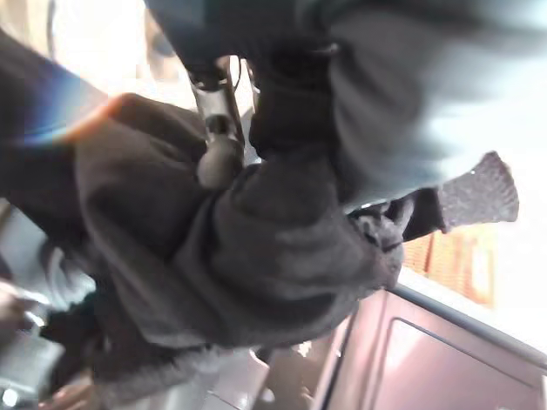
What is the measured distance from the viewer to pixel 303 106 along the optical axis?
88mm

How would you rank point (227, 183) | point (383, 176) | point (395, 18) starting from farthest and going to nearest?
1. point (227, 183)
2. point (383, 176)
3. point (395, 18)

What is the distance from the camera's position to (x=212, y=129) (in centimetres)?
11.4

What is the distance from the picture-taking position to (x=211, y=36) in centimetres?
7.4

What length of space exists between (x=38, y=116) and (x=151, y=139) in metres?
0.079

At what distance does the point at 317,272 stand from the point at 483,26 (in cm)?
6.3

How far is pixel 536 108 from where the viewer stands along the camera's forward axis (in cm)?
5.0

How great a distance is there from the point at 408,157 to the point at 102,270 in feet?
0.485

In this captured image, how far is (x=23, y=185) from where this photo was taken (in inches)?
5.83

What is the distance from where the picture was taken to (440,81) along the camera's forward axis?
47 mm

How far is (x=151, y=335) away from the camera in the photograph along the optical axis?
0.092 meters

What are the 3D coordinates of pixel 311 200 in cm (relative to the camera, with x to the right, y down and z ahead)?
(1.1, -0.1, 7.9)

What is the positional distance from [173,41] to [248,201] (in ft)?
0.161

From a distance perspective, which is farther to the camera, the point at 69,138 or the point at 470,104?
the point at 69,138

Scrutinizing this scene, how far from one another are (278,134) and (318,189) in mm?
25

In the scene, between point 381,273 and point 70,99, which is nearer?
point 381,273

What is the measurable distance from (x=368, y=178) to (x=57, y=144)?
15.8cm

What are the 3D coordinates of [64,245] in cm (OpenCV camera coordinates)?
(-10.7, 2.1, 14.3)

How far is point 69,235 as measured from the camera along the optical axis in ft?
0.463

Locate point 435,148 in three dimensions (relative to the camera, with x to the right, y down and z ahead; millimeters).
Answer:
(36, -13, 61)

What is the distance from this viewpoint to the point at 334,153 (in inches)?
3.33

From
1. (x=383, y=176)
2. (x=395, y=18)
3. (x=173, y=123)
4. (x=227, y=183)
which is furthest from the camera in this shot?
(x=173, y=123)

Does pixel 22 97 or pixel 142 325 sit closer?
pixel 142 325
